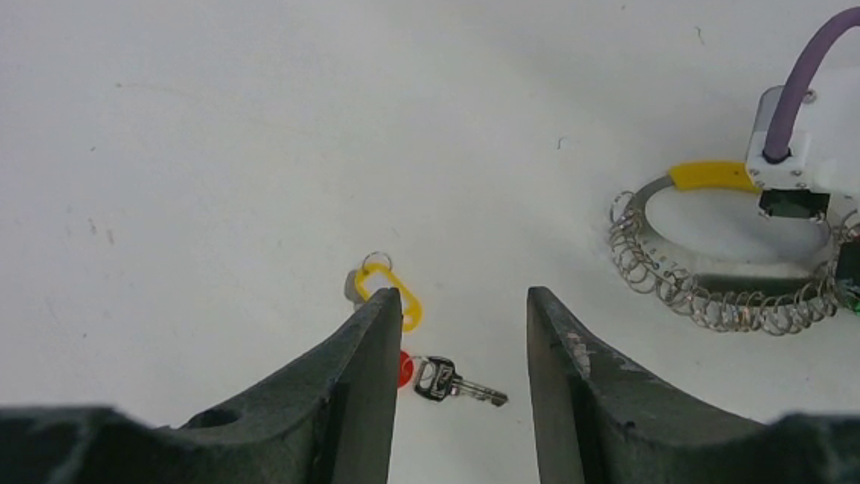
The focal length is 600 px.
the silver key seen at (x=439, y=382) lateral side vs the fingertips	left
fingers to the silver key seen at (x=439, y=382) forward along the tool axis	6.2 cm
